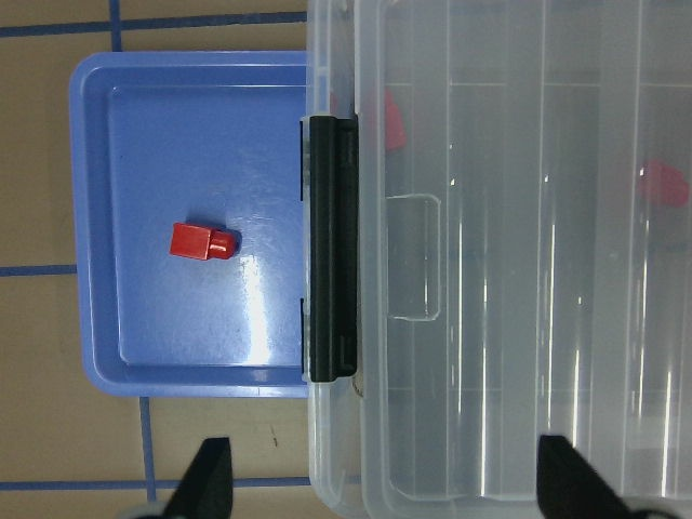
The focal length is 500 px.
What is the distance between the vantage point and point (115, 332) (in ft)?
1.699

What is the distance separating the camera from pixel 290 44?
1.611 ft

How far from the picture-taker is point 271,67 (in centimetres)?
47.1

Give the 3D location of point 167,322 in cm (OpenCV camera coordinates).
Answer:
(-19.1, 6.6, 52.0)

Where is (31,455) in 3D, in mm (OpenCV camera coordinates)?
(-346, 214, 540)

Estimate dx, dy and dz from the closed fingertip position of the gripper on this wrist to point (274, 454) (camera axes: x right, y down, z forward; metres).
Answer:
(-0.093, 0.150, 0.372)

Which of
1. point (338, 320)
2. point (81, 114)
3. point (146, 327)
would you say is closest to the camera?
point (338, 320)

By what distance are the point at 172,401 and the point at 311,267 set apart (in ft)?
0.950

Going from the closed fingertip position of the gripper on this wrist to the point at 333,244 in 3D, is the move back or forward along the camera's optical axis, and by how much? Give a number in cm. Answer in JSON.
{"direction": "forward", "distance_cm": 17.4}

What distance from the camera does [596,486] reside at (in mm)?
115

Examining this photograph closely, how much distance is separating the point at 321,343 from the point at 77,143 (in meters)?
0.328

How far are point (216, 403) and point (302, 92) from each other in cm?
33.3

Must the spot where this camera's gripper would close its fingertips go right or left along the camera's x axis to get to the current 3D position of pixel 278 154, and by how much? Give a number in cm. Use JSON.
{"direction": "left", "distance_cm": 8.4}

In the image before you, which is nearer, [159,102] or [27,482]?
[159,102]

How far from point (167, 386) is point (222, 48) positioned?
34.1 cm

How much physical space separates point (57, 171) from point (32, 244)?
0.267 ft

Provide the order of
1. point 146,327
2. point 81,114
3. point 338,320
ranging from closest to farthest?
point 338,320 < point 81,114 < point 146,327

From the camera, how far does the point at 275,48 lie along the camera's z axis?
492 millimetres

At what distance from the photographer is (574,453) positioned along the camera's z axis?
0.429ft

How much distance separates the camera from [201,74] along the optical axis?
0.479 m

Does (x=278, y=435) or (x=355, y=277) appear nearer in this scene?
(x=355, y=277)

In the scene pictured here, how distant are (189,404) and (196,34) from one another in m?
0.378

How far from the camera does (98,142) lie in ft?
1.618

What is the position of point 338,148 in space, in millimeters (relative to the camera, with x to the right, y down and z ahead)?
(-8, -73, 332)

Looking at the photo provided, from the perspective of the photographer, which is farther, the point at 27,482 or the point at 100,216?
the point at 27,482

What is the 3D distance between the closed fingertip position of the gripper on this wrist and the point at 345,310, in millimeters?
184

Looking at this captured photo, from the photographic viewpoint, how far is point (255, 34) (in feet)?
1.610
